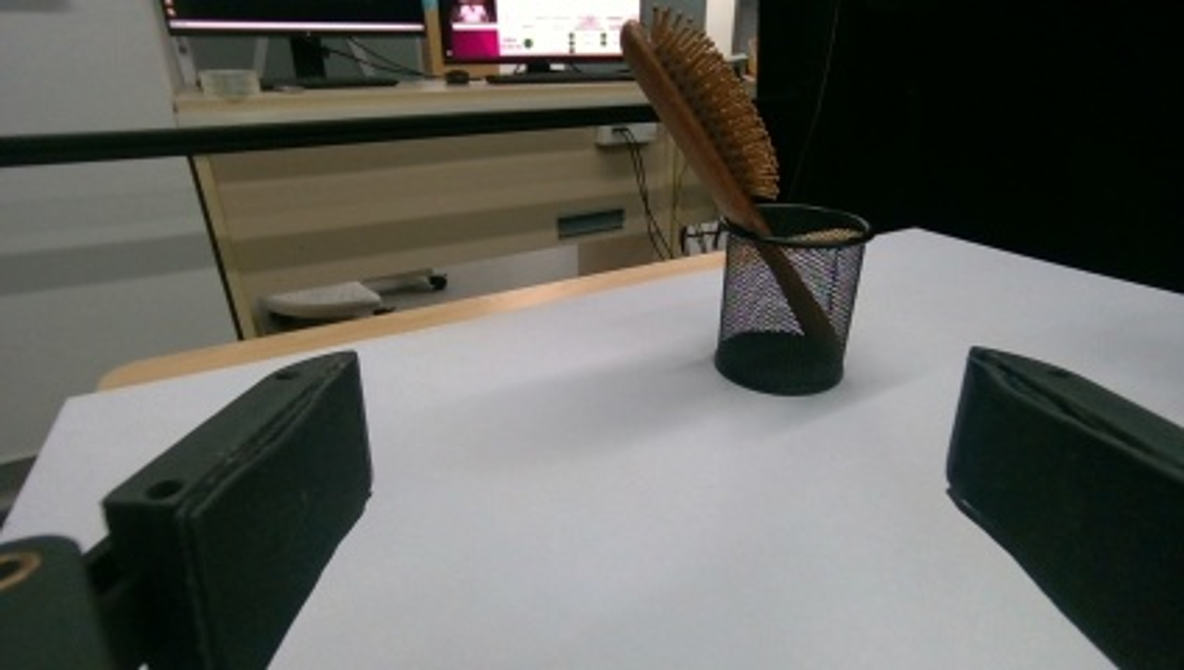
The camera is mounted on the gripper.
Does a band rising from the image's bottom edge touch the cup before it touches the wooden hairbrush? yes
Which side of centre, left or right, is the only one the cup is present in? right
